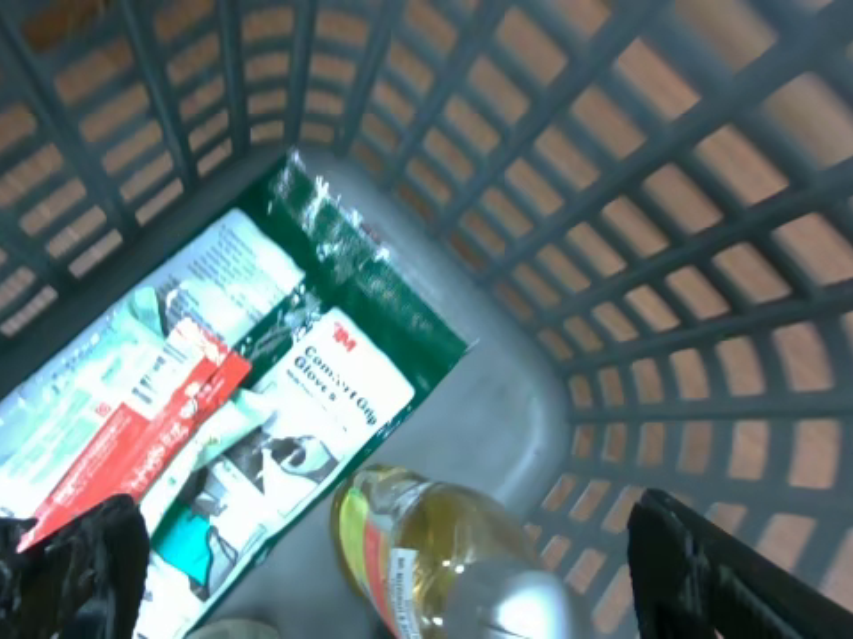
From the TCP, which is closer: the red-and-white packet at pixel (x=127, y=446) or the green packet at pixel (x=358, y=338)? red-and-white packet
